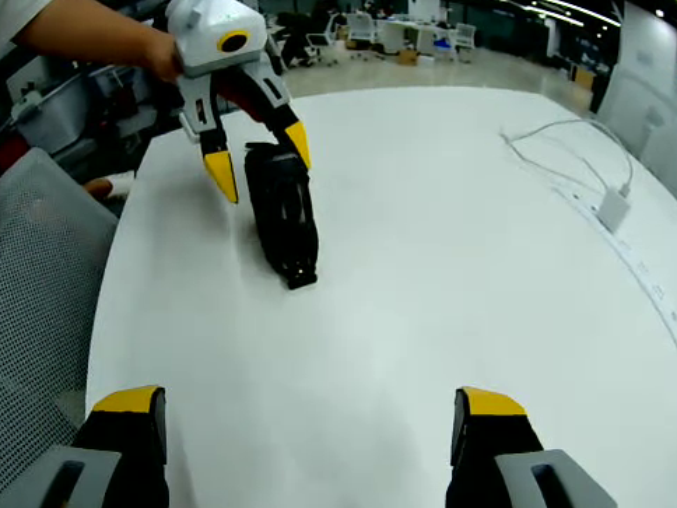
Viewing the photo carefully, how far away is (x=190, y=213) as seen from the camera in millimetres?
300

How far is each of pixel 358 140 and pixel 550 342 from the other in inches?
12.98

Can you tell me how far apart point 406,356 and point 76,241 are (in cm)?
35.2

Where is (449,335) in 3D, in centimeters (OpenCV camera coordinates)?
(8.1, 5.9, 19.9)

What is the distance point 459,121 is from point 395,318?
1.316ft

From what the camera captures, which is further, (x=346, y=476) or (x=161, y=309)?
(x=161, y=309)

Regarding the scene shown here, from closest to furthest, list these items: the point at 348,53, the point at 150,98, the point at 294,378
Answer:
1. the point at 294,378
2. the point at 150,98
3. the point at 348,53

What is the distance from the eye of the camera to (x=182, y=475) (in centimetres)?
12.7

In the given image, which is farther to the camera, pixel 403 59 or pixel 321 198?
pixel 403 59

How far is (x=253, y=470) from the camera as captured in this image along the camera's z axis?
13.6cm

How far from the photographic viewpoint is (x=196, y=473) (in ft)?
0.425

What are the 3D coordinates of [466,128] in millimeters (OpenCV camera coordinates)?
(216, -204, 427)

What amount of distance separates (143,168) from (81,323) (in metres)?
0.284

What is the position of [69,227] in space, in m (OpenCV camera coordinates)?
(-0.299, -0.027, 0.229)

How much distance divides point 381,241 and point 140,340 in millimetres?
219

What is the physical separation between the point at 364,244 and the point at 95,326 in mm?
258

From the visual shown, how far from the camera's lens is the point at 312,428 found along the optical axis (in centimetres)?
15.7

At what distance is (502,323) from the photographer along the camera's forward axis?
0.666ft

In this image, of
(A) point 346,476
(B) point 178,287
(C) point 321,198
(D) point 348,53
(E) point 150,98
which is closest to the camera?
(A) point 346,476

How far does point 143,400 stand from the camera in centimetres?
8.1

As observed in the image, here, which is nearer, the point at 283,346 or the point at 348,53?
the point at 283,346

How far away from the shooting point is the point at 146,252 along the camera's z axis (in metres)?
0.257

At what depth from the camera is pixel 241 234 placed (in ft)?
0.879
